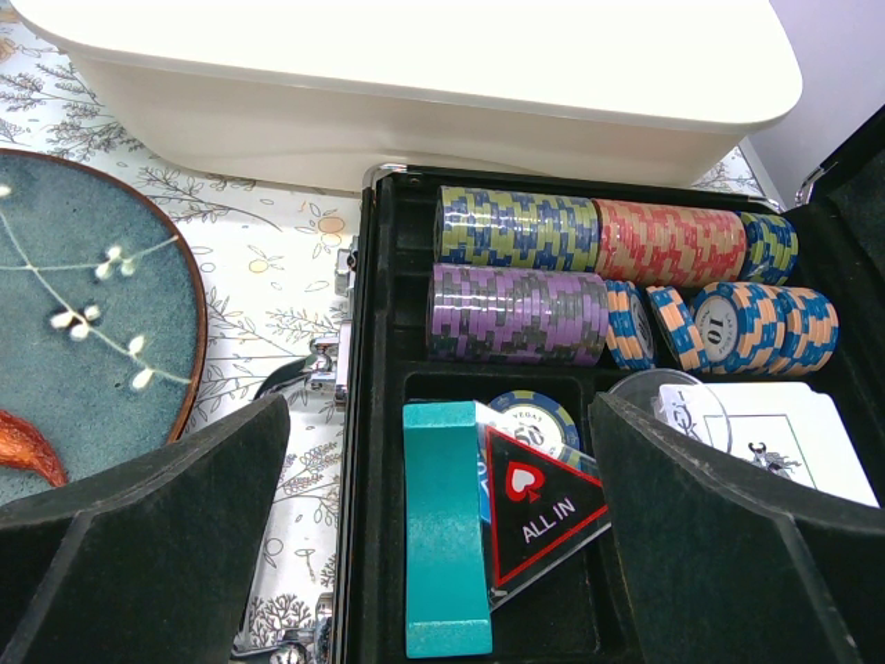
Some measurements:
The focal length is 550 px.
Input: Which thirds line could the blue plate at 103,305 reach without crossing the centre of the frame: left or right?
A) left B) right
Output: A
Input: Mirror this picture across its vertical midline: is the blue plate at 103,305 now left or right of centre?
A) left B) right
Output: B
